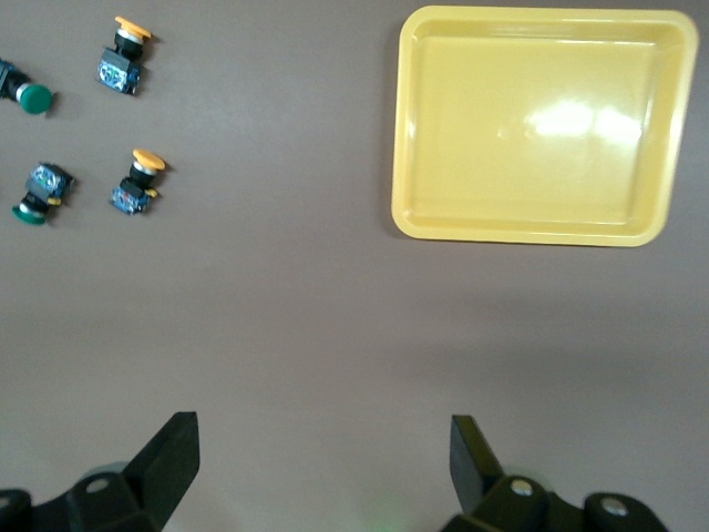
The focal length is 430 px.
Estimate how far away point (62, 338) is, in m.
0.610
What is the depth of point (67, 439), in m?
0.643
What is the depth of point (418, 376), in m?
0.597
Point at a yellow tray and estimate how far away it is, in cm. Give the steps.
Pixel: (533, 122)
Opposite edges: (396, 119), (682, 130)
Apparent span = sqrt((682 - 396)**2 + (130 - 119)**2) = 286 px
Real span ~ 33.5 cm
Distance = focal length * real span / apparent span = 430 * 33.5 / 286 = 50.4 cm
